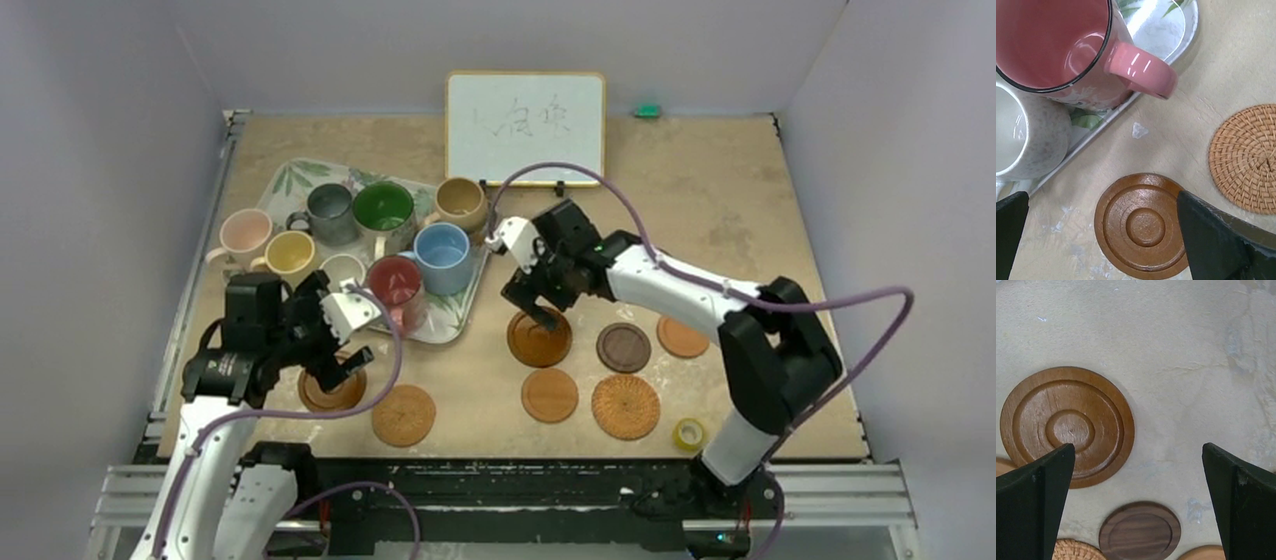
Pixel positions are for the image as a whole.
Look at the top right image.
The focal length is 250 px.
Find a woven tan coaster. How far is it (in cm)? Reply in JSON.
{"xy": [1264, 158], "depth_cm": 22.5}
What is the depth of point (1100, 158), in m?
0.272
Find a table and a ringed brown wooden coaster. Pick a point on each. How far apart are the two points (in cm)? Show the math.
Table: at (1266, 57), depth: about 22.4 cm
Ringed brown wooden coaster: at (1145, 225), depth: about 25.4 cm
Offset in the image plane: about 19.2 cm
Depth offset = 25.4 - 22.4 = 3.0 cm
Distance = sqrt(offset in the image plane^2 + depth offset^2) = sqrt(19.2^2 + 3.0^2) = 19.4 cm
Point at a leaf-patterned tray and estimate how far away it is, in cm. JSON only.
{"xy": [1163, 25], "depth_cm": 24.3}
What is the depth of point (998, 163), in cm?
23.0
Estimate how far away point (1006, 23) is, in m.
0.164
